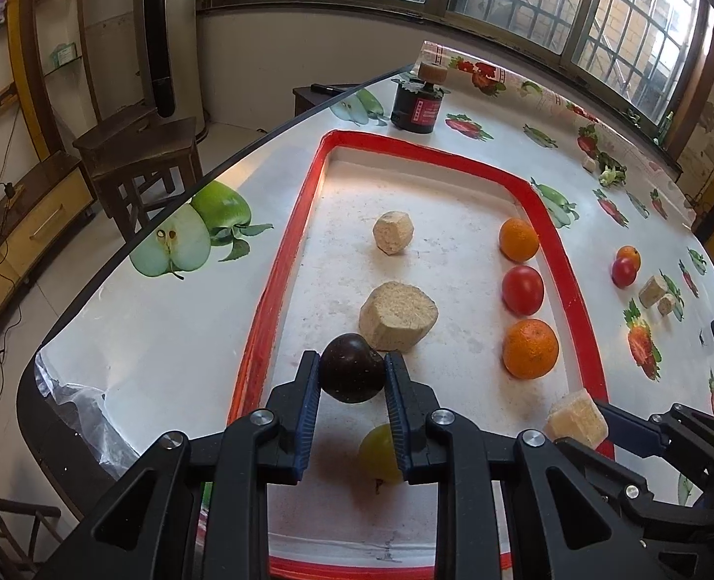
The depth gap between pixel (143, 398) and the farther pixel (578, 91) is 0.71m.
Along the camera's viewing axis, pixel (241, 424) is 0.08m out.
Taking pixel (201, 234) as the reference, pixel (274, 41) is farther away by 0.98m.
Pixel (512, 276) sits 0.18m from the camera.
Pixel (109, 266) is at a depth of 0.15m.
